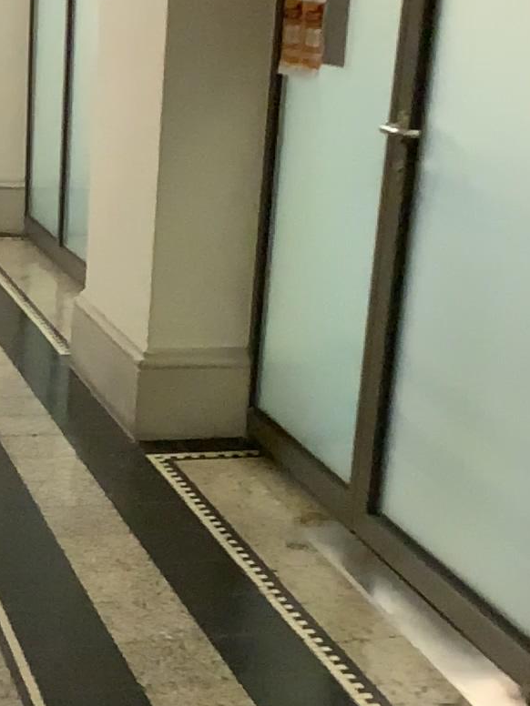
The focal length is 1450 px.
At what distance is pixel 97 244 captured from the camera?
477 cm

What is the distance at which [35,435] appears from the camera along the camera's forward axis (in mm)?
4226

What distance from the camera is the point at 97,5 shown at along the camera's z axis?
4.60 meters

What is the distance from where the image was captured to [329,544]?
3583 mm

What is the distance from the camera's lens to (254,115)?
419 cm

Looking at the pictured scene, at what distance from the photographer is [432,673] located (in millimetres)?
2953

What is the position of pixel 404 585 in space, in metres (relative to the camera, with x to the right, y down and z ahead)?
(0.32, 0.54, 3.35)

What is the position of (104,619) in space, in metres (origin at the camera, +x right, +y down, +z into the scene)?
(-0.34, 0.57, 3.07)

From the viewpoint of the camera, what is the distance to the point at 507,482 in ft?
10.0

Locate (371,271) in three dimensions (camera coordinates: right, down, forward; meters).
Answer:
(0.26, -0.20, 3.54)

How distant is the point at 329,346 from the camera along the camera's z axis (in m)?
4.17

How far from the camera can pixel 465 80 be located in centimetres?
328
